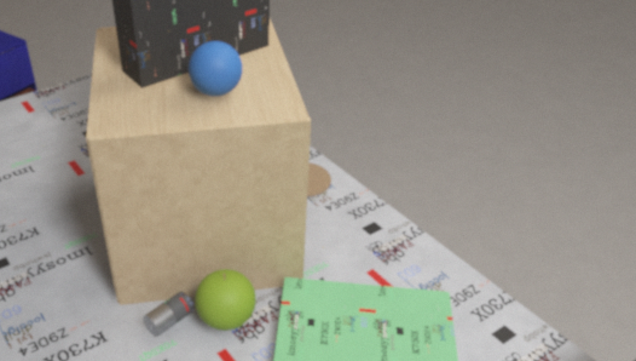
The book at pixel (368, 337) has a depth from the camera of 86.7 cm.
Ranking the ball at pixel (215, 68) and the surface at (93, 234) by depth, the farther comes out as the surface at (93, 234).
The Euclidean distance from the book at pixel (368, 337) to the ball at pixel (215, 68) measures 38.6 cm.
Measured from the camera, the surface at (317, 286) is 93.1 cm away.
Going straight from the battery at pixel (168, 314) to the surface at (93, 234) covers 23.6 cm.
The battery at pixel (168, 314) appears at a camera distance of 86.5 cm.
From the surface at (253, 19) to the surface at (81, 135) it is 50.3 cm.
